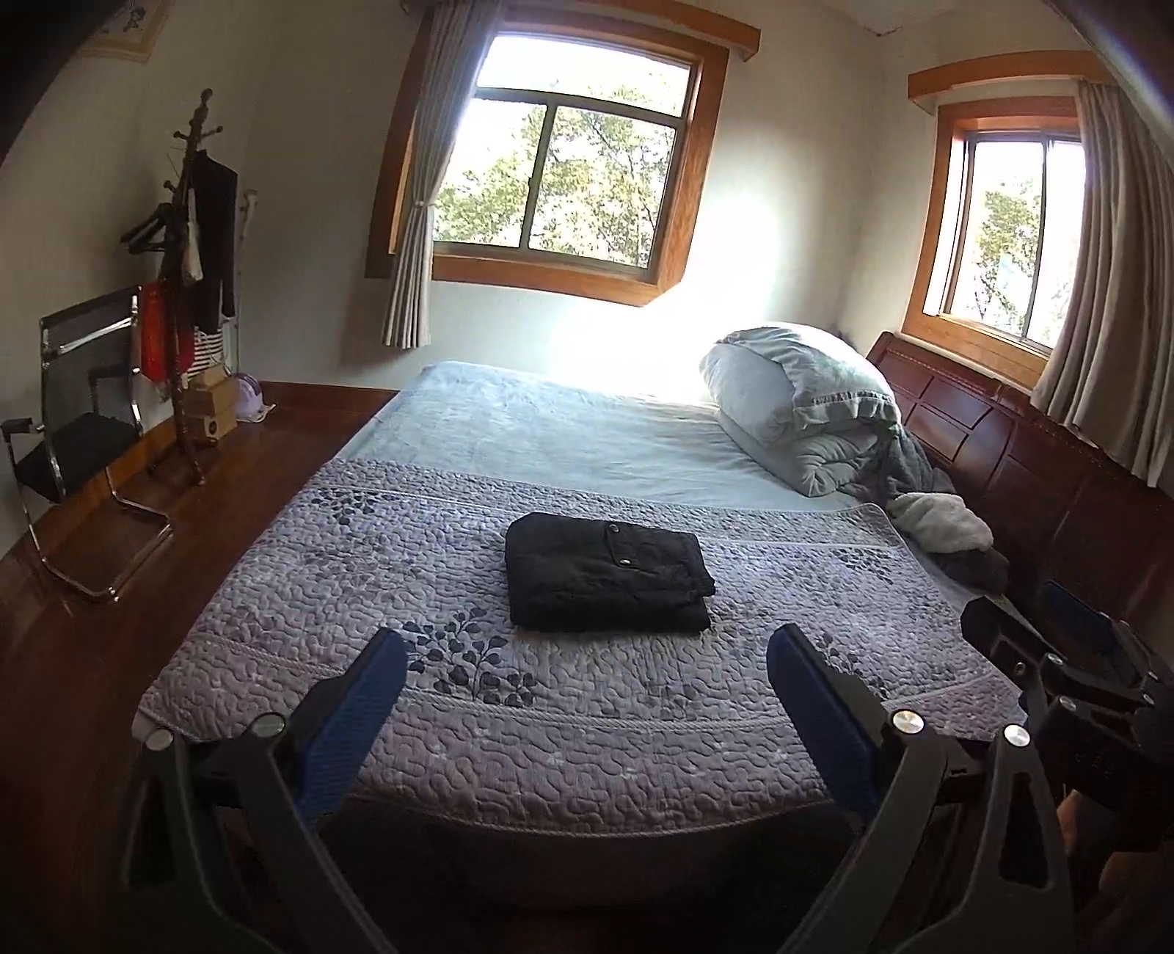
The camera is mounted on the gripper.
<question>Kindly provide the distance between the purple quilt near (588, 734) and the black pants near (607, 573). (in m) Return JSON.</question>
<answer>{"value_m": 0.262}</answer>
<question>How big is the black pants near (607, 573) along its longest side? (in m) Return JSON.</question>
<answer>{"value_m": 0.335}</answer>
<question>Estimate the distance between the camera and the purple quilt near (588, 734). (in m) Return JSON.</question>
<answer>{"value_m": 0.497}</answer>
